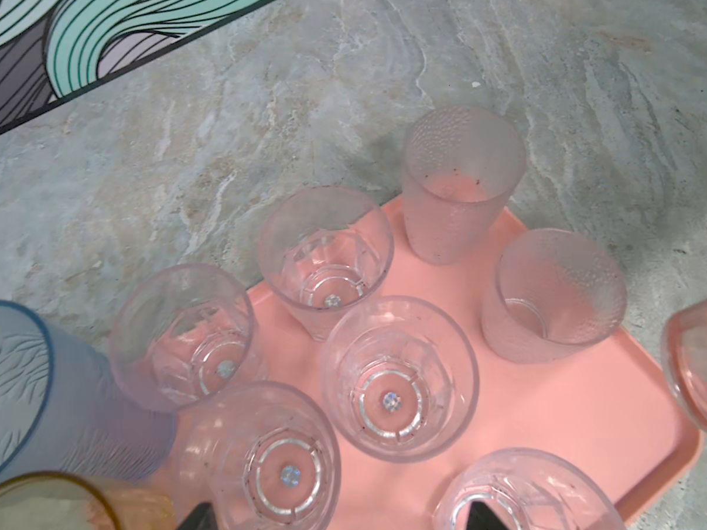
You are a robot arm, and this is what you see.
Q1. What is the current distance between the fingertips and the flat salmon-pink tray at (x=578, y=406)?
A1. 10 inches

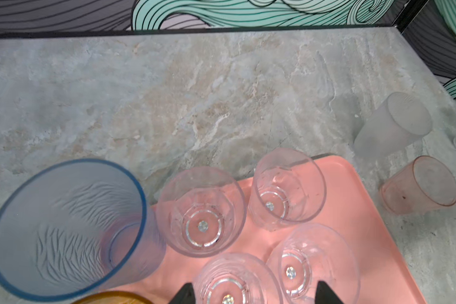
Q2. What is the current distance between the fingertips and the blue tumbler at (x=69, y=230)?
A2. 7 inches

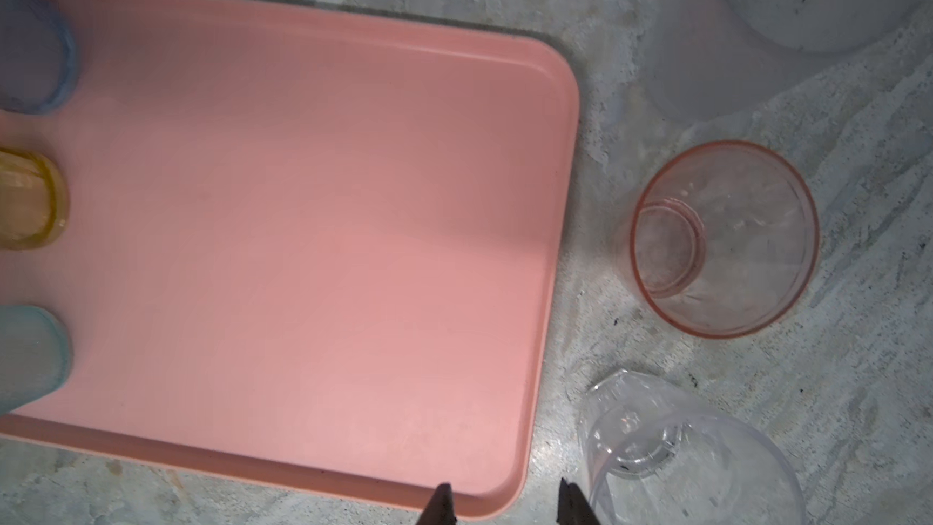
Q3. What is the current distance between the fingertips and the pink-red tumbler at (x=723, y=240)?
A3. 8 inches

